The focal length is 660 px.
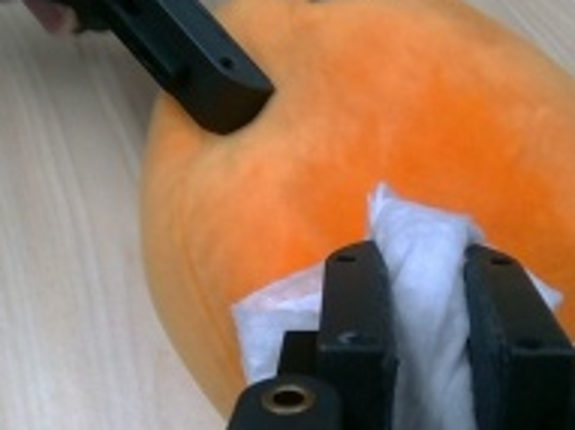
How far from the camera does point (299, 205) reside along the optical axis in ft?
0.377

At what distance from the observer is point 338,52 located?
0.487ft

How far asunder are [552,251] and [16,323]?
0.555ft

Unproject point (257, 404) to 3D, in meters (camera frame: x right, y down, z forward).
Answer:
(-0.003, 0.019, 0.067)

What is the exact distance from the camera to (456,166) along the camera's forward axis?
4.58 inches

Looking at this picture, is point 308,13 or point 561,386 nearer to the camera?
point 561,386

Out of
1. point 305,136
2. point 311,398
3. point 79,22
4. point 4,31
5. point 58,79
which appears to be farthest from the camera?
point 4,31

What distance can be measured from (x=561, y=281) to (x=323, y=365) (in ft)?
0.199

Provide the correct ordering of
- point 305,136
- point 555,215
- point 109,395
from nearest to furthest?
point 555,215 → point 305,136 → point 109,395

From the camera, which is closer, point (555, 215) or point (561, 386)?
point (561, 386)

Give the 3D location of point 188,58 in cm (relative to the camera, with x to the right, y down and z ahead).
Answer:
(-2.2, -3.5, 15.1)

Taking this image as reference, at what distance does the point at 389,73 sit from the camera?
0.143 meters

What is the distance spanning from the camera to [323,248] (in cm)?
11.1

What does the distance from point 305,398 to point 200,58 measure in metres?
0.099

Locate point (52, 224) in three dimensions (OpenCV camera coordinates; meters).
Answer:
(-0.081, 0.004, 0.238)

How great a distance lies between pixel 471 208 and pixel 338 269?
3.7 cm

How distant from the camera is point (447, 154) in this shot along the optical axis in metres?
0.117

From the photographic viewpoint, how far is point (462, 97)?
12.0cm

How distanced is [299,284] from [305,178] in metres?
0.028

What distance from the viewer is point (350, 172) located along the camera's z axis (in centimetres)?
12.4

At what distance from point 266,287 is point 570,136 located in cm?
6.1

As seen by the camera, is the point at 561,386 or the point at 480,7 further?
the point at 480,7

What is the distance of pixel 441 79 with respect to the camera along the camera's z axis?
13.9cm
